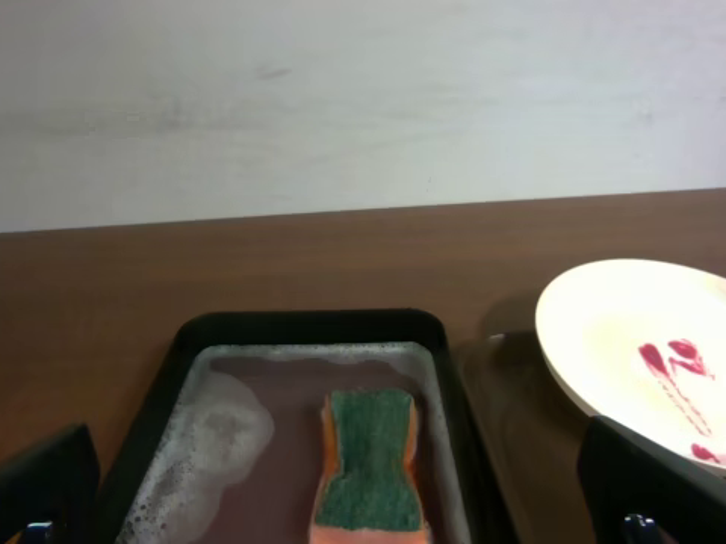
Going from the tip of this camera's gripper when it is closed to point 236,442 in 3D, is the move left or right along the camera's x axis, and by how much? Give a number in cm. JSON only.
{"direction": "left", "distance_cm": 7.1}

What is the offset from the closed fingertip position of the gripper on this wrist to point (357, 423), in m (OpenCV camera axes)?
(0.002, 0.053, 0.185)

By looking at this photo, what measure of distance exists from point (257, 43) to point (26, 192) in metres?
0.341

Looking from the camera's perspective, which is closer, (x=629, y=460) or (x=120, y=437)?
(x=629, y=460)

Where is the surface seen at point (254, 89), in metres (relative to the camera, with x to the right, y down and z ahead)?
(-0.124, -0.208, 0.554)

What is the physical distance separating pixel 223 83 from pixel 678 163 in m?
0.580

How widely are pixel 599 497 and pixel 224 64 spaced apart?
0.560m

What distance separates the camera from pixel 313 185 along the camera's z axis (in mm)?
614

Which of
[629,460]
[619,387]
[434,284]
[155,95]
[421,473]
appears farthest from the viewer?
[155,95]

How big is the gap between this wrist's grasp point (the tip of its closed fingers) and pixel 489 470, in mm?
204

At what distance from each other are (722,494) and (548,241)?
50.7 cm

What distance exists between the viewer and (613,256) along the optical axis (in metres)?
0.514

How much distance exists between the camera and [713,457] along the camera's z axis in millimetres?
287

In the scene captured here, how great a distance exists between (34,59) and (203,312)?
35.3cm

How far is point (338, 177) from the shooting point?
613 mm

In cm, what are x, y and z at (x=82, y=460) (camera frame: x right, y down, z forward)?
(-5.2, 3.5, 8.8)

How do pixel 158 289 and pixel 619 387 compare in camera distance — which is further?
pixel 158 289

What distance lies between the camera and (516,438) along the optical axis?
30.4 cm

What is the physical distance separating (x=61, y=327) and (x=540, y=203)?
21.97 inches

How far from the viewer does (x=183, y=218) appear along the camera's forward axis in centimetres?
61.8

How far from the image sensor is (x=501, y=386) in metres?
0.343

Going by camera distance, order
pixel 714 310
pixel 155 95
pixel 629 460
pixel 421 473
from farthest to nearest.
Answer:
pixel 155 95
pixel 714 310
pixel 421 473
pixel 629 460

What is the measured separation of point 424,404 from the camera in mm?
317

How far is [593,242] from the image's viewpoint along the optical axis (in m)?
0.539

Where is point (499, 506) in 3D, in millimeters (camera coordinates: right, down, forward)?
(70, 121, 254)

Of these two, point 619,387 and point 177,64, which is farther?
point 177,64

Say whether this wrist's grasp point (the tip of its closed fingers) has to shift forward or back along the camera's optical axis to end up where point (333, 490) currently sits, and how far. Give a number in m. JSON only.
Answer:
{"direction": "forward", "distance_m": 0.150}
